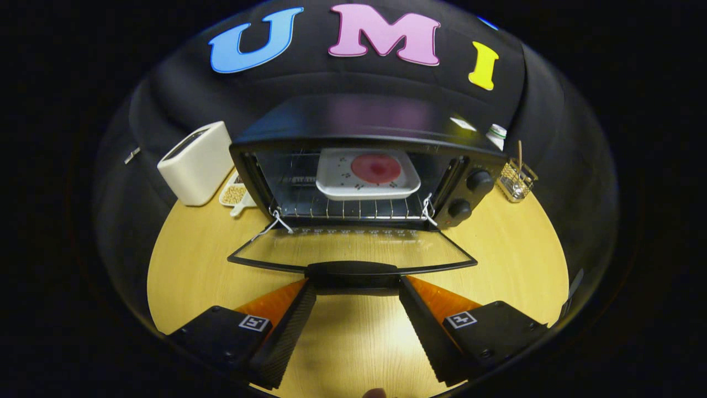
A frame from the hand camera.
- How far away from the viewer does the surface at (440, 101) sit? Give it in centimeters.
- ~52.6 centimeters
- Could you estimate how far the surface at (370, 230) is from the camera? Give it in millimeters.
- ~283 millimeters
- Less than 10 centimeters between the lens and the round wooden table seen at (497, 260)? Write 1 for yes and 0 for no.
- 0
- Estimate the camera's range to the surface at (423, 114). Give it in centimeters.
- ~20.5 centimeters
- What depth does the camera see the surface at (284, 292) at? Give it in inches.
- ~4.4 inches
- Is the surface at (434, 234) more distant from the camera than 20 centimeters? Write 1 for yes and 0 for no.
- 1
